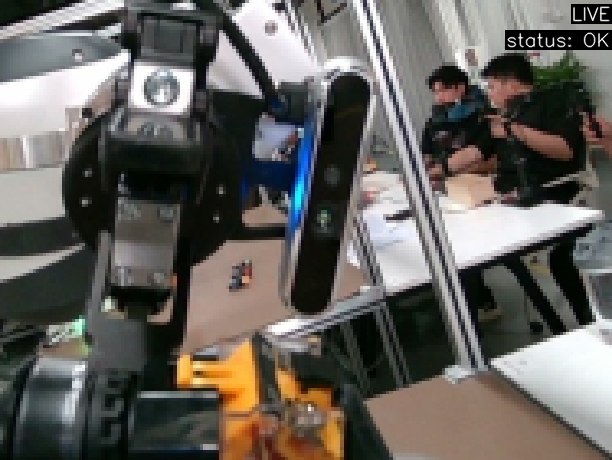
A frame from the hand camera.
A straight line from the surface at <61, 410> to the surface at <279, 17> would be 8.5 in long.
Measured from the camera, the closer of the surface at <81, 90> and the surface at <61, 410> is the surface at <61, 410>.
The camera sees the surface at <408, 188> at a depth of 49.9 in.
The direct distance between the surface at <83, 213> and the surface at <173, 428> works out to 6.2 in.
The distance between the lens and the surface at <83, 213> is 10.3 in.
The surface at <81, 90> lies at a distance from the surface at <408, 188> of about 39.0 in.
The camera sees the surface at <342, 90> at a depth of 10.4 in.
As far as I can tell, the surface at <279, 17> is 11.5 in from the camera.
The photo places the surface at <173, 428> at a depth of 5.0 in.
